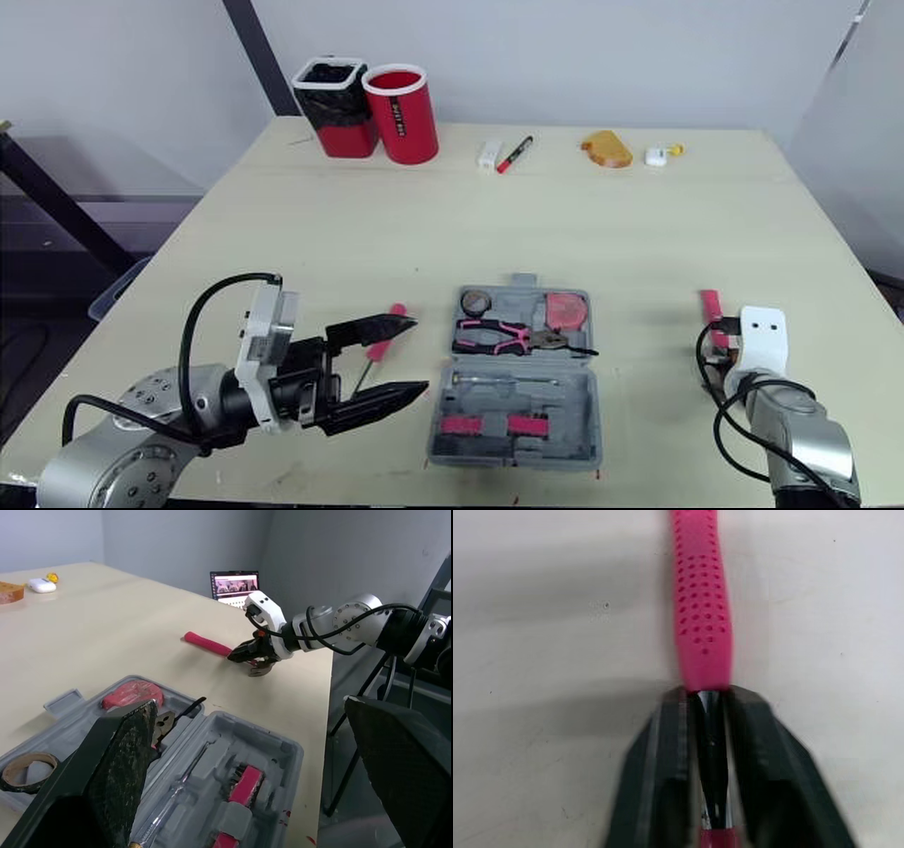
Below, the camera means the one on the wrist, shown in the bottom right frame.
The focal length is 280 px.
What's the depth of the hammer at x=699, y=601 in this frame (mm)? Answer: 97 millimetres.
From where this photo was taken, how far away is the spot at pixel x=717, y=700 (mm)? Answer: 90 millimetres.
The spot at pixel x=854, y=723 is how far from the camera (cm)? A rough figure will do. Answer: 10 centimetres.
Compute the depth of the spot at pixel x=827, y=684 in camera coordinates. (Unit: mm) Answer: 101 millimetres.
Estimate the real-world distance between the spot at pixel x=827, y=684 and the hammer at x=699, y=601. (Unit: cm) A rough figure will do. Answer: 6 centimetres.
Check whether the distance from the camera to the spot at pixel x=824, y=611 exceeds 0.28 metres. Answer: No.
